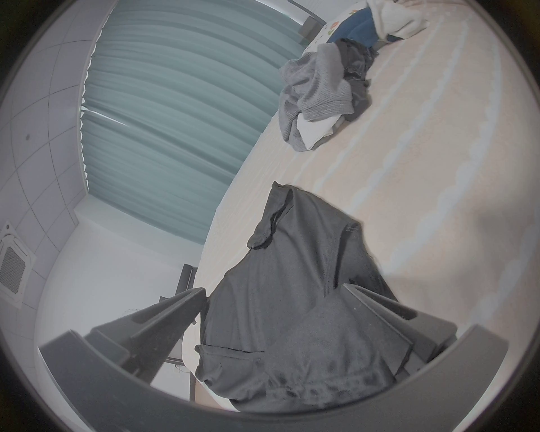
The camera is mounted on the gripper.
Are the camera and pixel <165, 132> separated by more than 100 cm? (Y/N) Y
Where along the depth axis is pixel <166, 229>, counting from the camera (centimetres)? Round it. Pixel <166, 229> appears at a camera distance of 224 cm.
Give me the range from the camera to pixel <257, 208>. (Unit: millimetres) Pixel <257, 208> sits 432 mm from the camera.
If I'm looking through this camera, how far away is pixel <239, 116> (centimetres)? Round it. Along the camera's viewing axis, pixel <239, 116> is 122 cm out.
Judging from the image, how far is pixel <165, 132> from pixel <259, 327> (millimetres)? Measured point to point, pixel <165, 132> and pixel <259, 327> are 1844 mm apart.
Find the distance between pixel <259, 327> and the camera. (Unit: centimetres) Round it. The distance between the lens and pixel <259, 327> is 19 cm.
